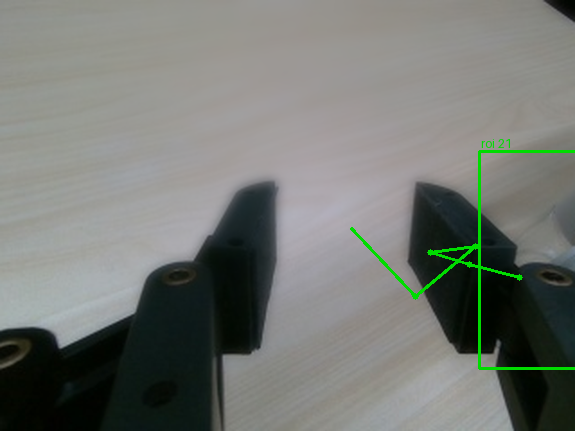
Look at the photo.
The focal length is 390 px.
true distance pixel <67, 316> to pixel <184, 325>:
16.2 cm
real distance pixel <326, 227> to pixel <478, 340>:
16.7 cm
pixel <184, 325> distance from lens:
6.3 cm
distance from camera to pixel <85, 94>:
28.2 cm
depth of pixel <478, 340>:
8.2 cm
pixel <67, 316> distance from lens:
19.5 cm
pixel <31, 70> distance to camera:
28.8 cm
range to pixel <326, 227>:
24.7 cm
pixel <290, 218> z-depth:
24.7 cm
